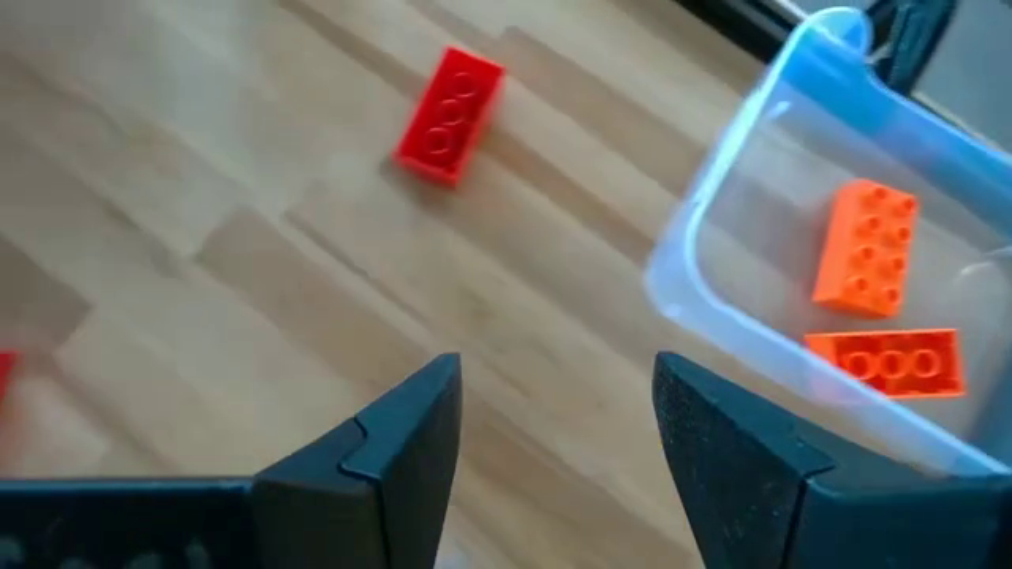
Rotate the picture 270 degrees clockwise. Does the orange block at 865,252 end up above or below the red block at 454,108?
Answer:
above
Exchanging the red block at 454,108 with the orange block at 865,252, does the orange block at 865,252 travel toward the image's right or left side?
Answer:
left
